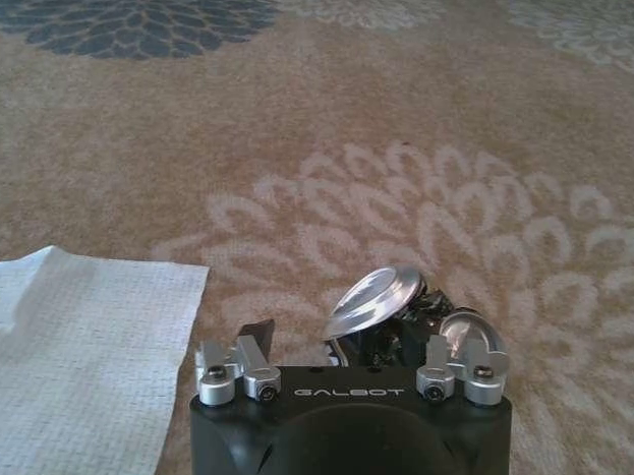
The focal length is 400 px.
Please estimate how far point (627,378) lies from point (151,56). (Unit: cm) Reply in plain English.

Around 52.6 cm.

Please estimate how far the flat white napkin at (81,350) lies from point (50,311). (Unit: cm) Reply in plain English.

Around 3.1 cm.

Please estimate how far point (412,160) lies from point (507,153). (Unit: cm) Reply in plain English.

Around 10.4 cm.

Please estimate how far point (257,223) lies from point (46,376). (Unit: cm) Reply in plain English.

Around 15.8 cm.

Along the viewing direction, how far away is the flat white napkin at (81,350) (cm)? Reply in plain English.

21.3 cm.

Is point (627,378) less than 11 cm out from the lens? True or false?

false

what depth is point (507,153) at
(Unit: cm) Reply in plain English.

About 39.5 cm.

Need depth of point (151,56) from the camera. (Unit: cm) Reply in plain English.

About 45.3 cm from the camera.

